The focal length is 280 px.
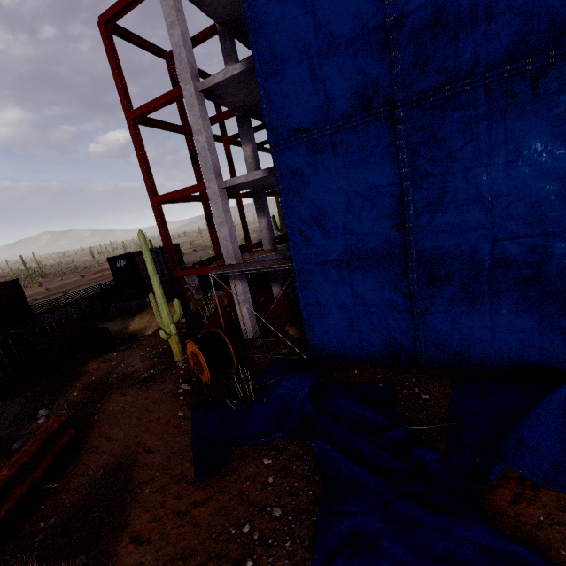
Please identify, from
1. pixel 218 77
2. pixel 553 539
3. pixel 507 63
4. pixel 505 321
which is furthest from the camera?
pixel 218 77

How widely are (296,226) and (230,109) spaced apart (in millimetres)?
9036

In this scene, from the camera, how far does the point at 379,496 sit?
564cm

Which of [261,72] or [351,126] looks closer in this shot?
[351,126]

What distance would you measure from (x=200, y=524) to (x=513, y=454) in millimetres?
6601

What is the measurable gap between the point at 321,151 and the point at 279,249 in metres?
7.42

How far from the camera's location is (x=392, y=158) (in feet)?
26.6

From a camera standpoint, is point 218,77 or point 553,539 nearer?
point 553,539

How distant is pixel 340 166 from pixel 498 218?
14.8 ft

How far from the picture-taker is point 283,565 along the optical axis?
495cm

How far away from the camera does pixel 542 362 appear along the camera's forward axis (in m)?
8.09

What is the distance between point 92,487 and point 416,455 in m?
8.18

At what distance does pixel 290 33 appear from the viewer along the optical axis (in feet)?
27.0

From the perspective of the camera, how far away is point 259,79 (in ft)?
29.4

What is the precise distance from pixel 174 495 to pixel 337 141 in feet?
34.1

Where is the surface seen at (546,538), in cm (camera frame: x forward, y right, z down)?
(460, 428, 415)

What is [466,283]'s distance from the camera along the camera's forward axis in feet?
27.2

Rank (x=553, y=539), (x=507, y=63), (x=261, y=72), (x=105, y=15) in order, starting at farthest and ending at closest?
(x=105, y=15), (x=261, y=72), (x=507, y=63), (x=553, y=539)

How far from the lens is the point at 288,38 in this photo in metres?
8.31

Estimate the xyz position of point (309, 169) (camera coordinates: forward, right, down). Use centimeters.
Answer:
(916, 85, -366)

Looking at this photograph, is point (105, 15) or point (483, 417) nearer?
point (483, 417)

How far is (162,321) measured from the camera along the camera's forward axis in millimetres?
13383

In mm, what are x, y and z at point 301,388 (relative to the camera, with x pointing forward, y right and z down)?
(9129, 593, 3396)
